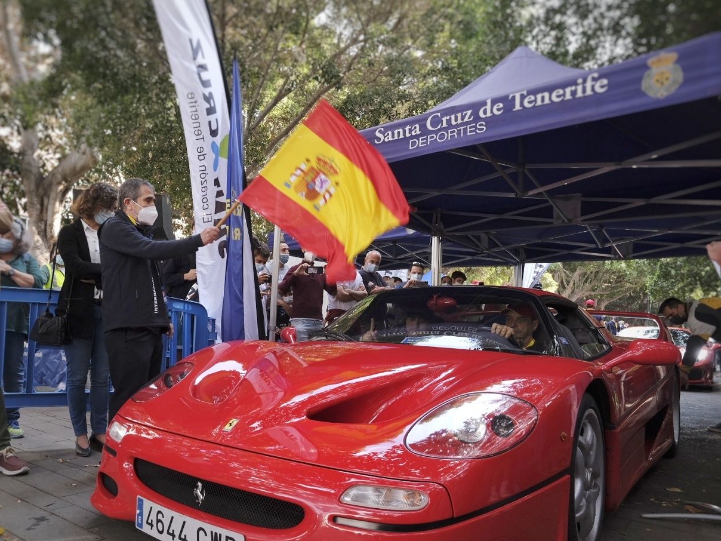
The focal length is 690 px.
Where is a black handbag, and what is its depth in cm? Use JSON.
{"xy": [52, 322], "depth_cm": 472.8}
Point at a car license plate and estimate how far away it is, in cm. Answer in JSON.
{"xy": [192, 535], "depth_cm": 283.1}
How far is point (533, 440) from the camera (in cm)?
278.7
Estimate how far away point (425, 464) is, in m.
2.574
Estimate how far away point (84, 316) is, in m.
4.989
